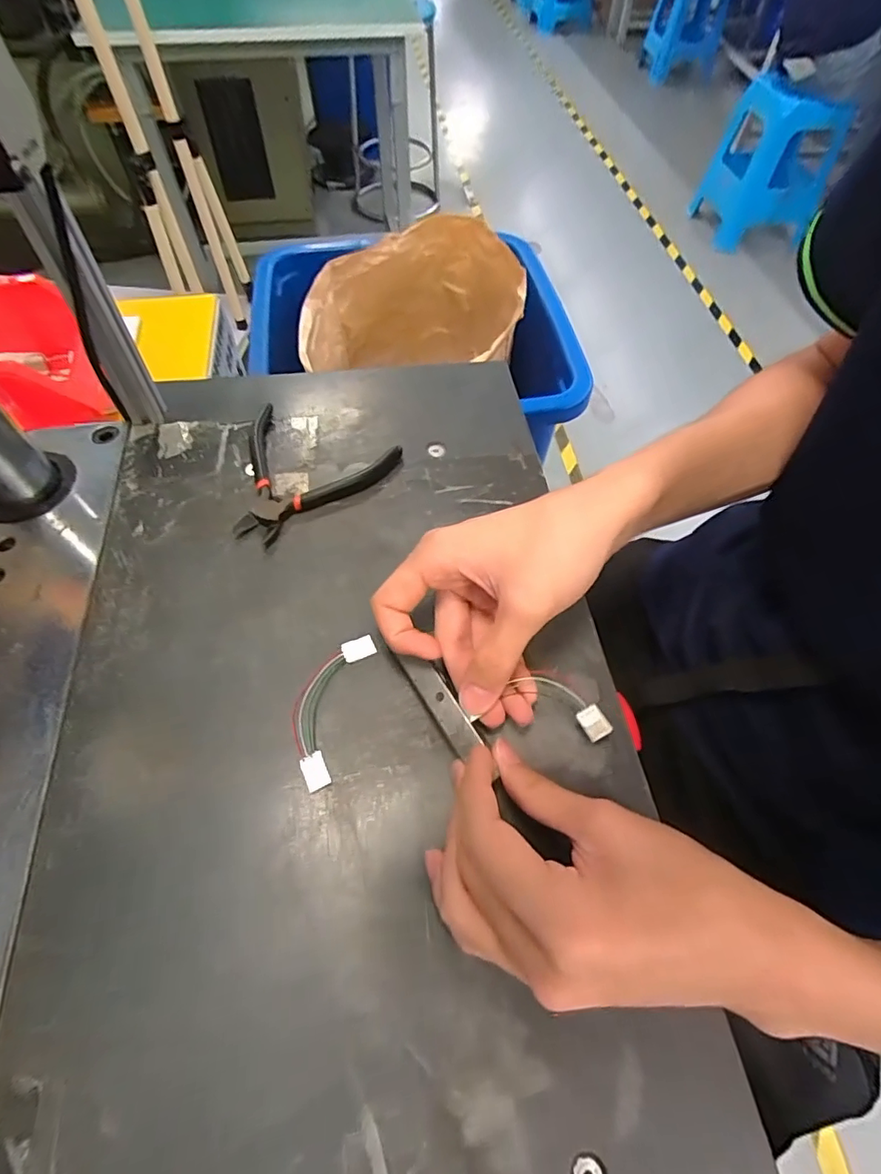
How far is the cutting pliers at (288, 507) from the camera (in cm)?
37.2
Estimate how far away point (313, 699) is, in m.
0.284
